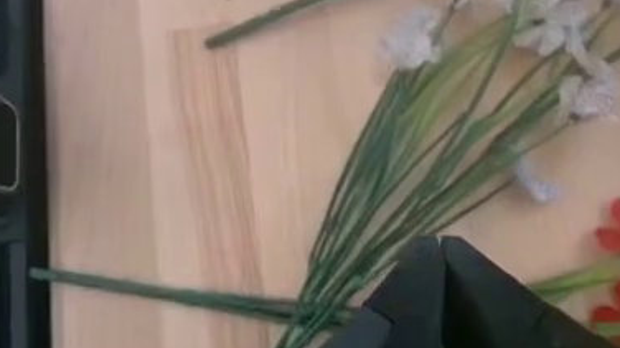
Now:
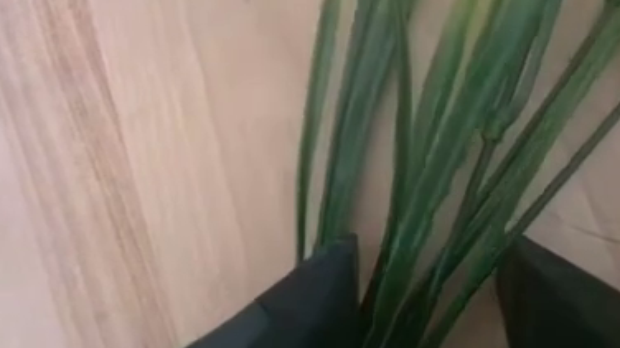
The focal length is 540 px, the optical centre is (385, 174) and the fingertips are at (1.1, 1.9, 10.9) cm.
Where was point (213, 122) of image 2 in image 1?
[298, 169]
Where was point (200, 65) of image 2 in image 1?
[296, 138]
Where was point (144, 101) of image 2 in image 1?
[263, 150]
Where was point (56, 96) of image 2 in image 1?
[215, 136]
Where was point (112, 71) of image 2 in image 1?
[249, 131]
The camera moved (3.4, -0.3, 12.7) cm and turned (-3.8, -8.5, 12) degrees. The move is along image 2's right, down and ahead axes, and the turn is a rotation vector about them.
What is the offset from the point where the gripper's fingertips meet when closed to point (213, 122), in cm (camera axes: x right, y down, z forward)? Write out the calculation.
Same point in image 1: (298, 169)
Lens distortion: small
With the camera's turn undone = (298, 169) rotated by (3.8, 8.5, -12) degrees = (375, 143)
Parallax in x = 375 - 213 = 162 px
Pixels from centre = 375 - 385 = -10 px
Depth = (focal length * move right - pixels from centre * move ahead) / parallax = (540 * 3.4 - (-10) * 12.7) / 162 = (1836 - (-127)) / 162 = 1963 / 162 = 12.1 cm
Right of the camera = (x - centre x) * depth / focal length = (213 - 385) * 12.1 / 540 = -3.9 cm
Down from the camera = (y - centre y) * depth / focal length = (122 - 174) * 12.1 / 540 = -1.2 cm
From the fingertips = (right, down, depth) - fingertips = (-3.9, -1.2, 12.1) - (1.1, 1.9, 10.9) = (-5.0, -3.1, 1.2) cm
Between the fingers? no
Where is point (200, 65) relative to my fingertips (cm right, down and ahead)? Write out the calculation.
Same point in image 1: (296, 138)
Lens distortion: small
With the camera's turn undone = (296, 138) rotated by (3.8, 8.5, -12) degrees = (367, 114)
Parallax in x = 367 - 200 = 167 px
Pixels from centre = 367 - 385 = -18 px
Depth = (focal length * move right - pixels from centre * move ahead) / parallax = (540 * 3.4 - (-18) * 12.7) / 167 = (1836 - (-228.6)) / 167 = 2064.6 / 167 = 12.4 cm
Right of the camera = (x - centre x) * depth / focal length = (200 - 385) * 12.4 / 540 = -4.2 cm
Down from the camera = (y - centre y) * depth / focal length = (65 - 174) * 12.4 / 540 = -2.5 cm
From the fingertips = (right, down, depth) - fingertips = (-4.2, -2.5, 12.4) - (1.1, 1.9, 10.9) = (-5.3, -4.4, 1.5) cm
Between the fingers? no
